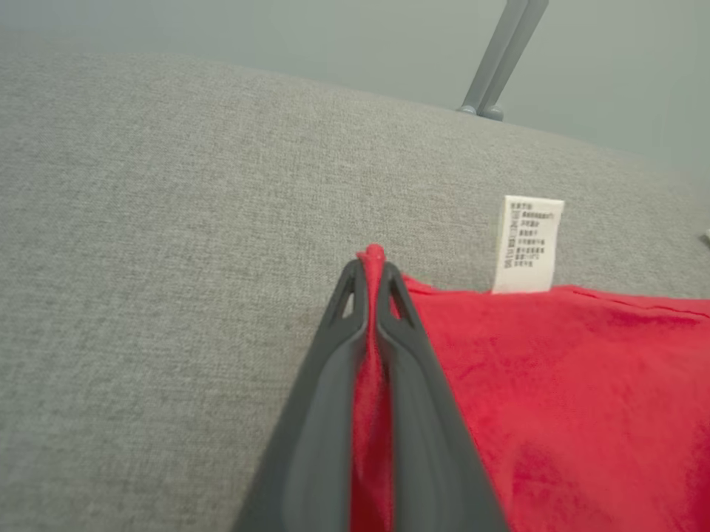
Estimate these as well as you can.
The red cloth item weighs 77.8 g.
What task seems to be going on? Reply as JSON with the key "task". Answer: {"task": "gripping and handling a red cloth item"}
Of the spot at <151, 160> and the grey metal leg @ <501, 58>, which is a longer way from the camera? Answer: the grey metal leg @ <501, 58>
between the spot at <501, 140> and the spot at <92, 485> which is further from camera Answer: the spot at <501, 140>
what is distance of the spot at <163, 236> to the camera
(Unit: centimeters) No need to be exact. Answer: approximately 13 cm
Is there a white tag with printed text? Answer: Yes, there is.
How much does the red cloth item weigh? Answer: The red cloth item weighs 77.8 g.
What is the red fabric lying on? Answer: The red fabric is lying on a grey, fabric-like surface.
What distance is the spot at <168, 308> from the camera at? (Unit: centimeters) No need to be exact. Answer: approximately 12 cm
